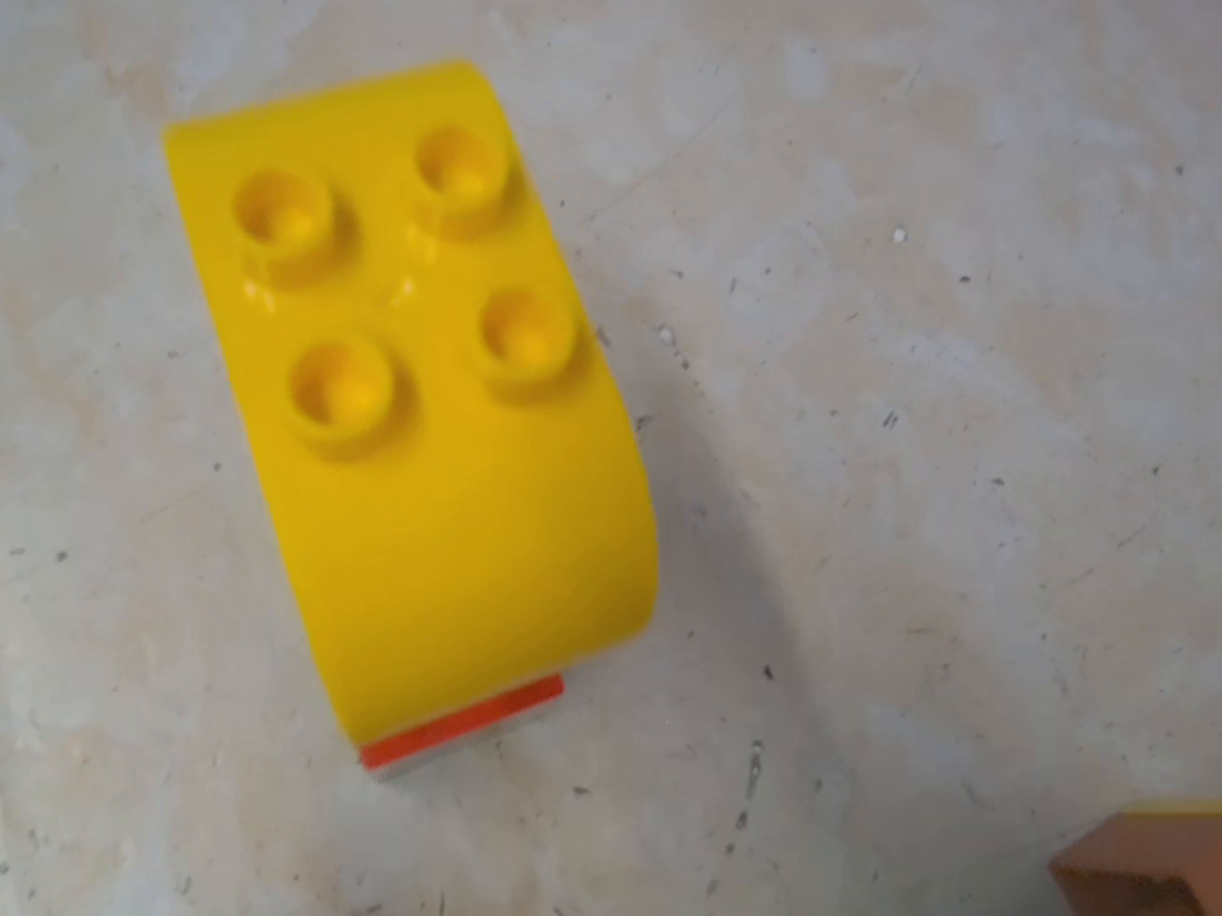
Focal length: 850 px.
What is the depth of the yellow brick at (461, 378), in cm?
7.2
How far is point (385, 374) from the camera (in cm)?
7.1
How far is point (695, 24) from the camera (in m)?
0.205
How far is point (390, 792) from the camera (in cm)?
15.3
